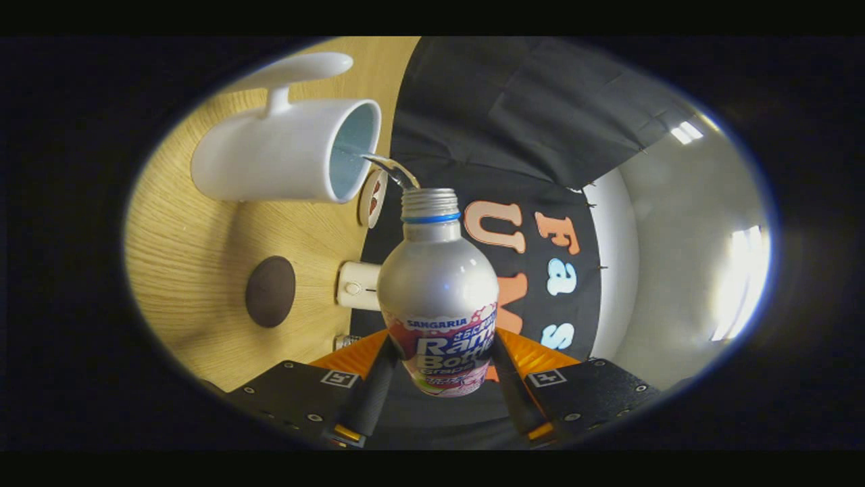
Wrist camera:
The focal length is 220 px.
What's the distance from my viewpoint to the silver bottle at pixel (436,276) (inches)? 3.6 in
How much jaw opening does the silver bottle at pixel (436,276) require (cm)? 5.7 cm
